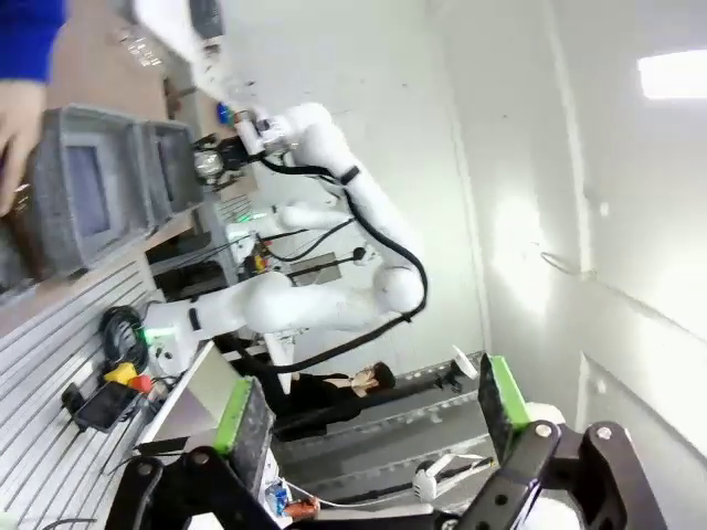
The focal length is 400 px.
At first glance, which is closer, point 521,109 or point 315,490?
point 521,109

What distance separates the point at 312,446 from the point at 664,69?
4.141 meters

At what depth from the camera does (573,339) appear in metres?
2.469

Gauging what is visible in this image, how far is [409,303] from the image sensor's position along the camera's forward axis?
0.933 m

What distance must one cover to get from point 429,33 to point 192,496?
401.5cm

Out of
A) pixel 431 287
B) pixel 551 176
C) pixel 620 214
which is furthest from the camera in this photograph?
pixel 431 287

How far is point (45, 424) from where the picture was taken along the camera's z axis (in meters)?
0.495

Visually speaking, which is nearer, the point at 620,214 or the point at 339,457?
the point at 620,214

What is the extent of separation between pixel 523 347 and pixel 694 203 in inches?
94.05

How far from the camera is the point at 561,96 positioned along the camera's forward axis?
1.904m

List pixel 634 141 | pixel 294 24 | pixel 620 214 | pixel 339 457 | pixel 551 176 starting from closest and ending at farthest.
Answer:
pixel 634 141 → pixel 620 214 → pixel 551 176 → pixel 294 24 → pixel 339 457

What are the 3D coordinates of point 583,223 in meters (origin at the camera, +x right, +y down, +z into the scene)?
(1.349, -0.279, 2.075)

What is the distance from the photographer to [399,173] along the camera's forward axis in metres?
3.700

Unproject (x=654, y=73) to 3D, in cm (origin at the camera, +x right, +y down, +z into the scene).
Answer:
(126.1, -83.0, 118.7)

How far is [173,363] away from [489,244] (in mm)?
3185

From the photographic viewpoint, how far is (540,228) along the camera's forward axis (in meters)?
2.607

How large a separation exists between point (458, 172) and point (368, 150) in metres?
0.902

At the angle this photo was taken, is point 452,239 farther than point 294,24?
Yes

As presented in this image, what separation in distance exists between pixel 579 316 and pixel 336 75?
286.9cm

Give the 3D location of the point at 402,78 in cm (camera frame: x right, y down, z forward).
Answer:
(45.5, -179.3, 342.7)

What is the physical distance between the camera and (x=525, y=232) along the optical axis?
2.849m

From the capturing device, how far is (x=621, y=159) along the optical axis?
5.282 feet

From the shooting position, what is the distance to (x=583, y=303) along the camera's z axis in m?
2.266
